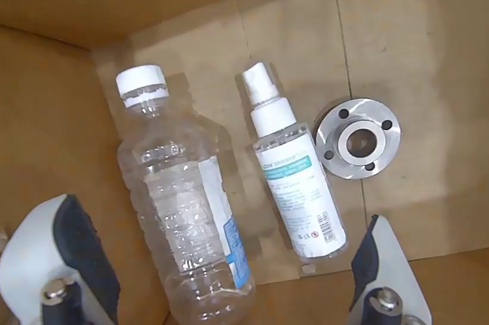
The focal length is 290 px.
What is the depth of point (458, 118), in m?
0.191
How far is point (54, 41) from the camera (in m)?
0.172
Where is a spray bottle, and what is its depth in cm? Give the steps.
Location: (296, 178)
Opposite edges: (251, 66), (327, 256)
Span in pixels = sqrt((327 - 251)^2 + (256 - 66)^2) = 205 px
Physical span ≈ 13.5 cm
Depth = focal length * physical span / span in pixels = 290 * 13.5 / 205 = 19.1 cm
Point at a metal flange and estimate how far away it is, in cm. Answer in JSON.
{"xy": [356, 137], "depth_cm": 19.8}
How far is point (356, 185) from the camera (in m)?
0.216
